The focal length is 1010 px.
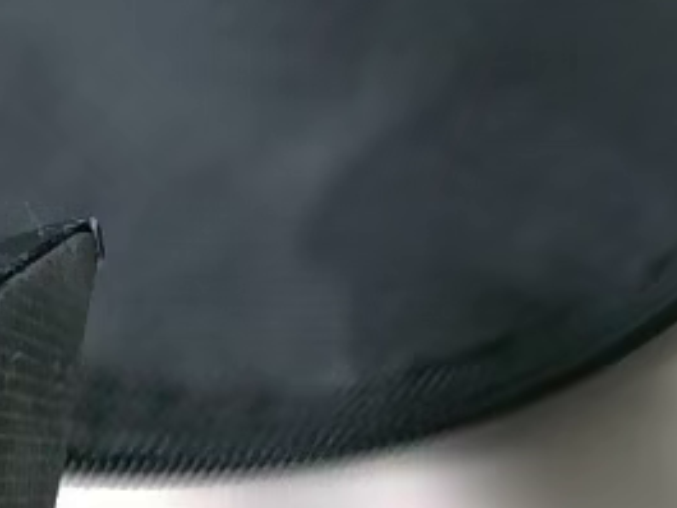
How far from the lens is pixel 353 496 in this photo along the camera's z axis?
138 millimetres

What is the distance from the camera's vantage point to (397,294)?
0.14 meters

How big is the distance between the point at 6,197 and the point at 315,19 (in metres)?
0.06

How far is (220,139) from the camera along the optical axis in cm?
15.9

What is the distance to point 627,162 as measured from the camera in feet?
0.43

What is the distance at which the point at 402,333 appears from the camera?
0.434 ft

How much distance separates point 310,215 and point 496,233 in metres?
0.03

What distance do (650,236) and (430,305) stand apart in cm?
2.9

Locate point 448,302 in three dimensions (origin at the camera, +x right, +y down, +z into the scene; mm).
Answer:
(14, 6, 132)

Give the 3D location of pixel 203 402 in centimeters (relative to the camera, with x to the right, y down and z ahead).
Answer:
(-1.8, 2.0, 13.7)

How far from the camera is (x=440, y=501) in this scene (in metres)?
0.13

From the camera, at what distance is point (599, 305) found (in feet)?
0.41

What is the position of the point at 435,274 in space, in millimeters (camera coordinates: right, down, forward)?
(13, 3, 135)

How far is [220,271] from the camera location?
0.483 feet

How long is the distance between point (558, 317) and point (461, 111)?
0.117 feet

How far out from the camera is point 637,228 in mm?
126
